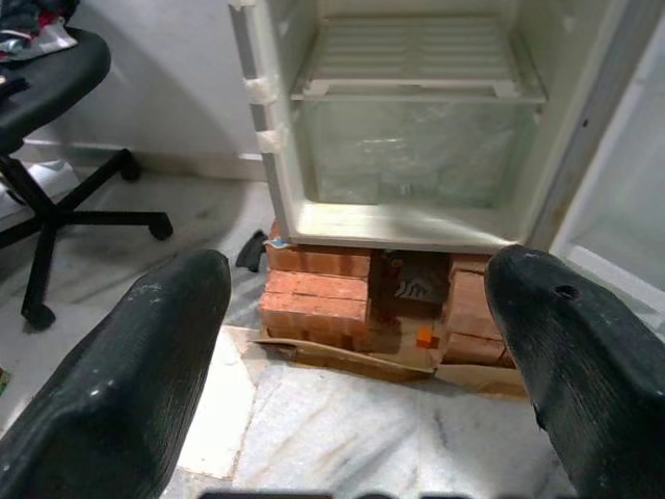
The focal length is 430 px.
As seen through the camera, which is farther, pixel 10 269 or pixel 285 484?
pixel 10 269

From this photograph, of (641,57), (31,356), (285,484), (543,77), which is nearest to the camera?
(641,57)

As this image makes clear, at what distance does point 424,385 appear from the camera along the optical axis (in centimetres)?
80.5

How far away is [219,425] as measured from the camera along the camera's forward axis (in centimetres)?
78.2

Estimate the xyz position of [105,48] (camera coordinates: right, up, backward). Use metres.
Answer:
(-0.466, 0.410, -0.851)

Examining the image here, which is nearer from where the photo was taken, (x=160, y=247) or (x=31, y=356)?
(x=31, y=356)

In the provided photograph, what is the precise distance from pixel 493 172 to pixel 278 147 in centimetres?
37.2

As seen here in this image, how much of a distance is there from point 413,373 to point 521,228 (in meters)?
0.331

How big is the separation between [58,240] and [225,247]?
1.532 ft

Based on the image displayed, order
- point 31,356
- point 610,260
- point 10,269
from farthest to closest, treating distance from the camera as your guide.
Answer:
point 10,269, point 31,356, point 610,260

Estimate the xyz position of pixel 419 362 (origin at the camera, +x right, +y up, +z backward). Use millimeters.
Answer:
(165, -220, -823)

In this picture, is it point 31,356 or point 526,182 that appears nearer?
point 526,182

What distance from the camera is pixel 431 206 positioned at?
2.569 ft

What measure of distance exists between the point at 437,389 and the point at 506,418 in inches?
5.04

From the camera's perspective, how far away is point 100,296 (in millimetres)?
989

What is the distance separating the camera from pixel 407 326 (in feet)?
2.906

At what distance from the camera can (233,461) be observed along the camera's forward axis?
2.430ft

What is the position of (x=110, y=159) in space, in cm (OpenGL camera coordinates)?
(-64.0, 25.7, -119.7)

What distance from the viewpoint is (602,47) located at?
1.343ft

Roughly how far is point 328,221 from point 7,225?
0.977 meters

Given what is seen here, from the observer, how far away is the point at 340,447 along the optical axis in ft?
2.442

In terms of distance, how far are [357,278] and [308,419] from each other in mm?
279

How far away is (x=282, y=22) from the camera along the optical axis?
0.573m
